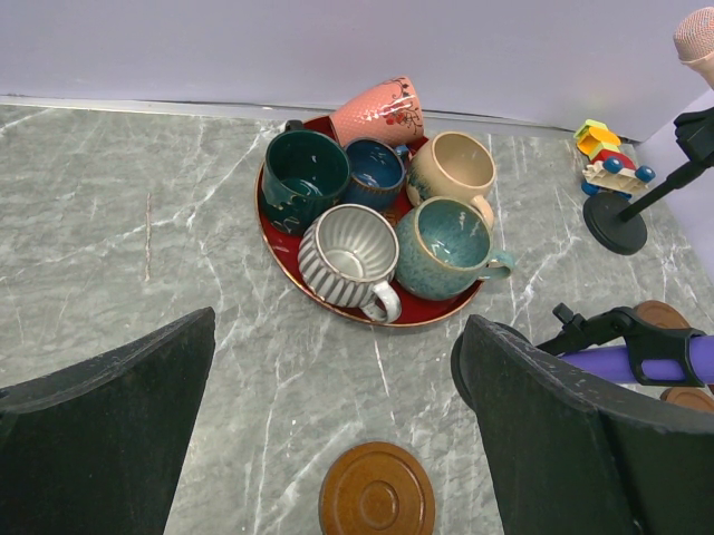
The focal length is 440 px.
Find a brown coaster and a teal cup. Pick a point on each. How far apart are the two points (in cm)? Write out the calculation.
Brown coaster: at (375, 490), depth: about 40.0 cm
Teal cup: at (430, 227), depth: about 50.1 cm
Difference across the image: about 26.1 cm
Depth difference = 50.1 - 40.0 = 10.1 cm
Straight-line distance = sqrt(difference across the image^2 + depth difference^2) = sqrt(26.1^2 + 10.1^2) = 28.0 cm
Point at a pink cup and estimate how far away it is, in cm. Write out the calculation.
Position in the image: (385, 114)
Opposite edges: (335, 132), (419, 104)
Size in the image = sqrt((419 - 335)^2 + (132 - 104)^2) = 89 px
Physical size: about 10.5 cm
Distance from the camera = focal length * physical size / size in the image = 440 * 10.5 / 89 = 51.9 cm
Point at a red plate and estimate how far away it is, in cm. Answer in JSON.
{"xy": [420, 311], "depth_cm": 49.3}
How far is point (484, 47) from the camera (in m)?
0.591
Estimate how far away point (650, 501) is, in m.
0.058
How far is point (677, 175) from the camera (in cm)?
57.9
